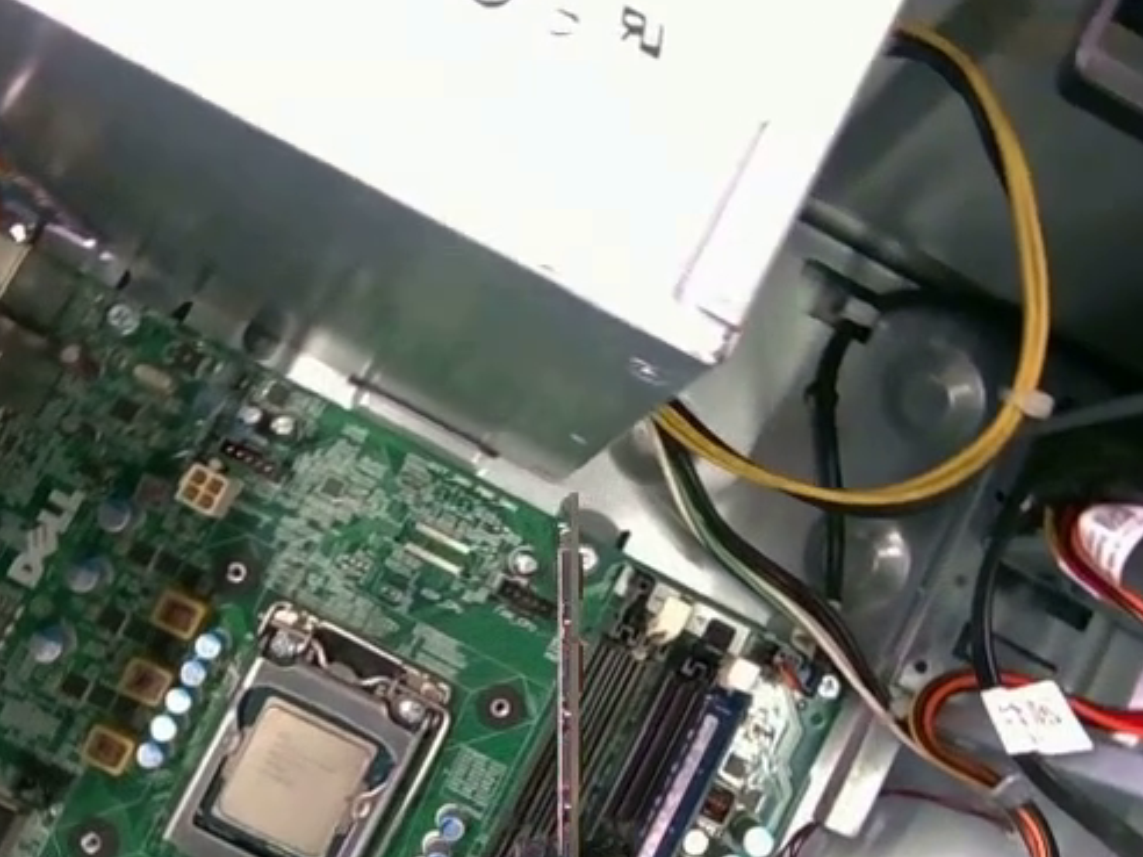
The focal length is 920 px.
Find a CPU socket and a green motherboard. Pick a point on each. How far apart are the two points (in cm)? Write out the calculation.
CPU socket: pixel (293, 790), depth ≈ 22.5 cm
Green motherboard: pixel (200, 721), depth ≈ 22.6 cm
Difference across the image ≈ 2.9 cm
Depth difference = 22.6 - 22.5 = 0.1 cm
Total distance = √(difference across the image² + depth difference²) = √(2.9² + 0.1²) = 2.9 cm
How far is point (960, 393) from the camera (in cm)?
26.1
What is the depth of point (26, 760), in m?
0.23
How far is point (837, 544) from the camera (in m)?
0.25
